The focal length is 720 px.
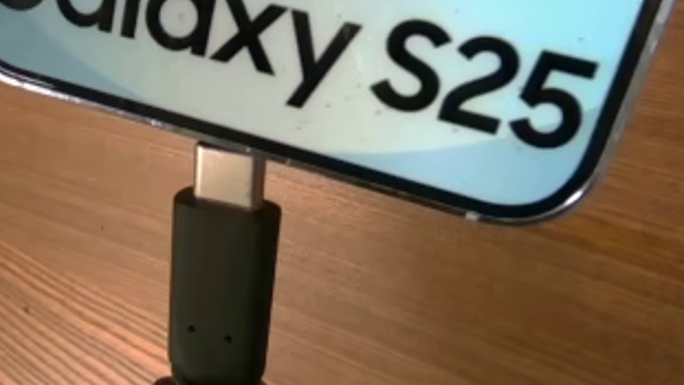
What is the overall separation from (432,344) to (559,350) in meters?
0.056

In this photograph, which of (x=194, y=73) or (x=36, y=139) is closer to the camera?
(x=194, y=73)

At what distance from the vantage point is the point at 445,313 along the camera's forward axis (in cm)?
36.1

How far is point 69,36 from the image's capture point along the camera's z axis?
0.236 ft

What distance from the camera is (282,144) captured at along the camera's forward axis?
0.072m

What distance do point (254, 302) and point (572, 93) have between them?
4.3cm

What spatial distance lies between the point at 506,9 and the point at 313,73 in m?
0.018

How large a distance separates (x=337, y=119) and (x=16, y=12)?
0.037 m

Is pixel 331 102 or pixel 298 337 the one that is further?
pixel 298 337

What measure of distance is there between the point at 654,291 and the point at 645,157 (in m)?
0.057

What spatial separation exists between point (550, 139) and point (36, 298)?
1.465 ft

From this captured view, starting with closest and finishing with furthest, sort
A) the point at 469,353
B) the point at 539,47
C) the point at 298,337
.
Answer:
the point at 539,47
the point at 469,353
the point at 298,337

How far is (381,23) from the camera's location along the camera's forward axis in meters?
0.068

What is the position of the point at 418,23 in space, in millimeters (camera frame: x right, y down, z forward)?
(7, -16, 68)

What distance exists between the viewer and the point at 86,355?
0.432 meters

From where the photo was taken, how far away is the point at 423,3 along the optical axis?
0.221ft

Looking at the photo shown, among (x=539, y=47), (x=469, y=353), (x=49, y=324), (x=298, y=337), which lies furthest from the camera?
(x=49, y=324)

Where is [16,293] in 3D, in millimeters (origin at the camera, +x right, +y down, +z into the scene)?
(-219, 69, 455)

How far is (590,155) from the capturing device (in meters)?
0.069

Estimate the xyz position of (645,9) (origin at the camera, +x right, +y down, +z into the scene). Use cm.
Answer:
(2.6, -1.6, 6.6)

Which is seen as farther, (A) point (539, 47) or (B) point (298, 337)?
(B) point (298, 337)

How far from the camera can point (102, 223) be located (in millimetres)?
436

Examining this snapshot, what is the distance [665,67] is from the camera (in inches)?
13.31
